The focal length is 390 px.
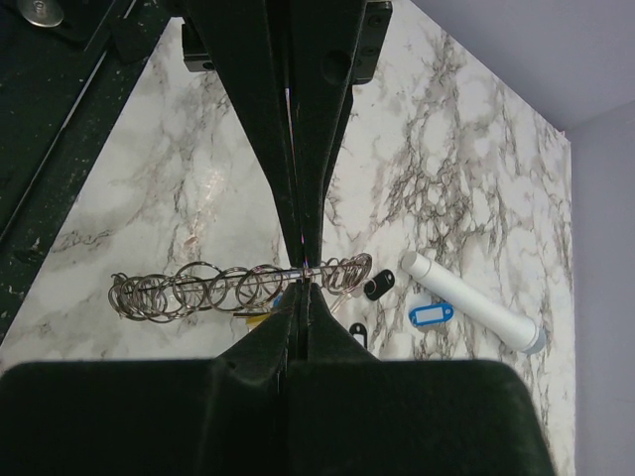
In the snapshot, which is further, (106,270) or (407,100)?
(407,100)

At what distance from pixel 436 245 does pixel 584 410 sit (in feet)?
1.227

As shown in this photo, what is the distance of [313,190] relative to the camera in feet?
0.440

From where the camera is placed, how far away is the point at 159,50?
0.354 meters

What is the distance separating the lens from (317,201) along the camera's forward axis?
5.40 inches

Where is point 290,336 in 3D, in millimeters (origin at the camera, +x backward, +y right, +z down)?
(-95, -7, 24)

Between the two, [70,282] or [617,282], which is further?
[617,282]

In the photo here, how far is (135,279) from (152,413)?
0.293 metres

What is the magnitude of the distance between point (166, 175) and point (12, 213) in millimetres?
112

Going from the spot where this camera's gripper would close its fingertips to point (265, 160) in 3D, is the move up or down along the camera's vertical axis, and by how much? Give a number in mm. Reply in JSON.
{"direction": "up", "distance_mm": 46}

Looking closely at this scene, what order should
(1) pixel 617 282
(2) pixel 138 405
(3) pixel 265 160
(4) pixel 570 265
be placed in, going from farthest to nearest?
1. (4) pixel 570 265
2. (1) pixel 617 282
3. (3) pixel 265 160
4. (2) pixel 138 405

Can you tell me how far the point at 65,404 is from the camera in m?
0.032

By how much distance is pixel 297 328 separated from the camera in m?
0.101

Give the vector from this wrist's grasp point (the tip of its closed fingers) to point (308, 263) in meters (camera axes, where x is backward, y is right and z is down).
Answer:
(-0.005, 0.001, -0.010)

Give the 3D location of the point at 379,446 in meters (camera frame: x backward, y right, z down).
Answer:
(-0.030, 0.005, 0.016)

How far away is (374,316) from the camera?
0.420m

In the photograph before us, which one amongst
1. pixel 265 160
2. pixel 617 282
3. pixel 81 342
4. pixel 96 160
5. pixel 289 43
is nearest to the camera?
pixel 289 43

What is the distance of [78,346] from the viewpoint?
0.906 ft

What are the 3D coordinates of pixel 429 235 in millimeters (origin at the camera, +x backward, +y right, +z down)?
(-492, 137, -6)

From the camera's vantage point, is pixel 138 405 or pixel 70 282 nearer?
pixel 138 405

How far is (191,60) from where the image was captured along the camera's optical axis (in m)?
0.157

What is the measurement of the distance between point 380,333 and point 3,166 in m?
0.360

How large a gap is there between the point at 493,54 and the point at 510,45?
0.028 meters

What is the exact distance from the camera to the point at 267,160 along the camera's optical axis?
12.6cm

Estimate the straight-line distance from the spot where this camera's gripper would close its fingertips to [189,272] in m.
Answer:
0.207

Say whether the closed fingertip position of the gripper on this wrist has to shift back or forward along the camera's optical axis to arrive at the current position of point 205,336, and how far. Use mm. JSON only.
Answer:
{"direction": "forward", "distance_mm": 175}

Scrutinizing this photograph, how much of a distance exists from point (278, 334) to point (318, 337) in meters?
0.010
